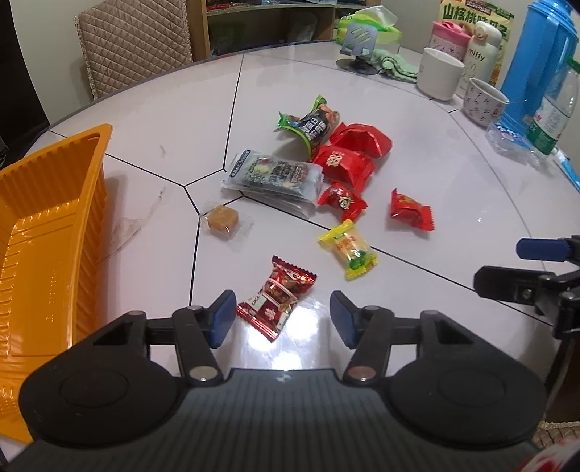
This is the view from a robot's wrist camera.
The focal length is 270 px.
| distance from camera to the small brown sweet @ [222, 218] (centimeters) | 22 |
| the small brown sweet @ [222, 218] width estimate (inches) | 1 |
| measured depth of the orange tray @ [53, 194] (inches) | 9 |
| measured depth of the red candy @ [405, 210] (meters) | 0.22 |
